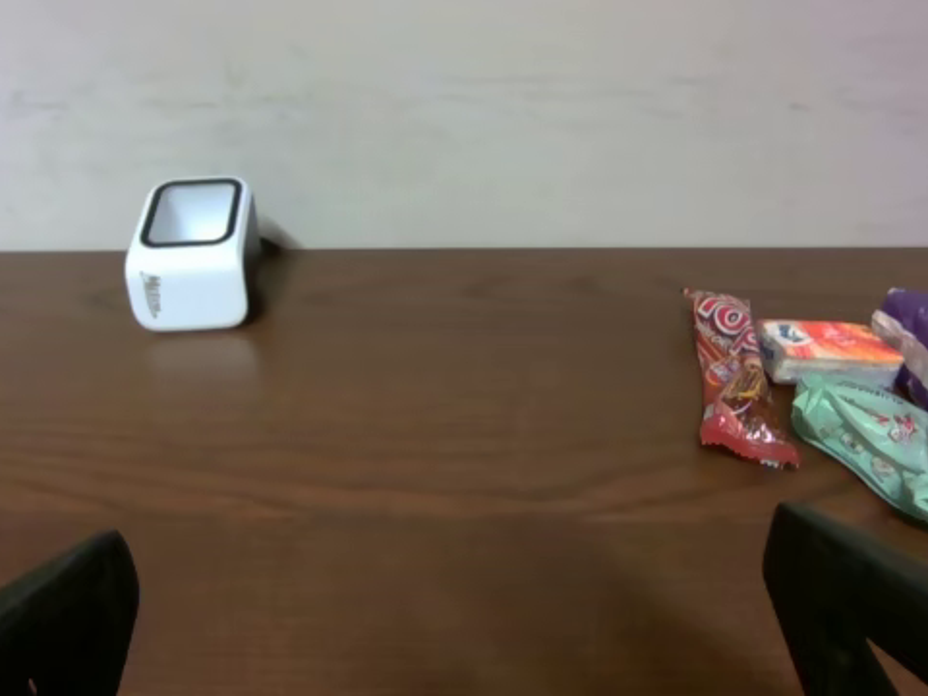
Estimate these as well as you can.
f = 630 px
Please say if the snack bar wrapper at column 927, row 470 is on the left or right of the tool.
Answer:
Right
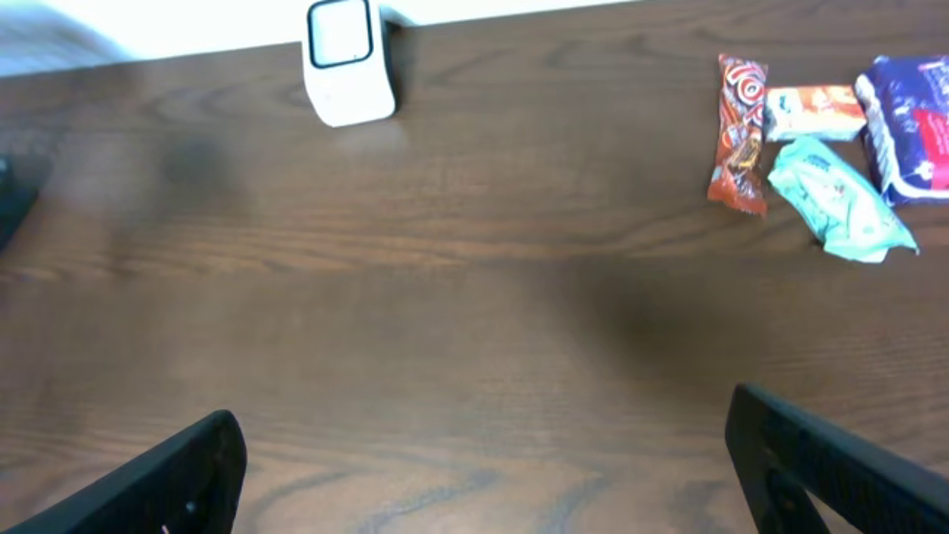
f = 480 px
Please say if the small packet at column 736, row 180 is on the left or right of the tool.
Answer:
Right
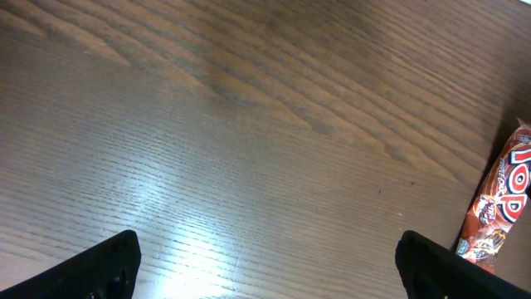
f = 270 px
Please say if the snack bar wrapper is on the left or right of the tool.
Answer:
Right
